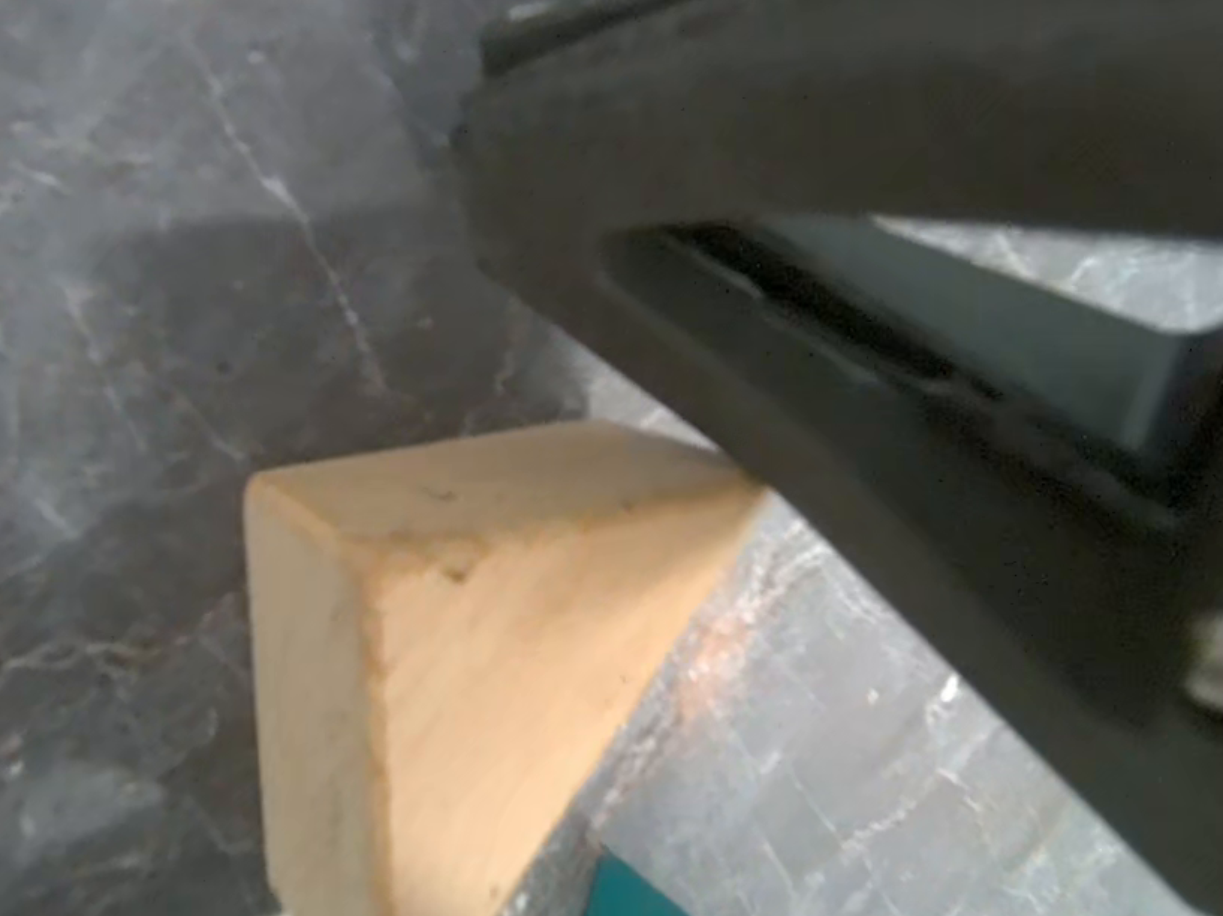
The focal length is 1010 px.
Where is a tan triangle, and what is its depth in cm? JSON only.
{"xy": [484, 585], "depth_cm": 7.8}
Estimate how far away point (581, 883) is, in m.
0.127
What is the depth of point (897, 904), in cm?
16.6
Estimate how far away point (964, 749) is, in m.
0.167
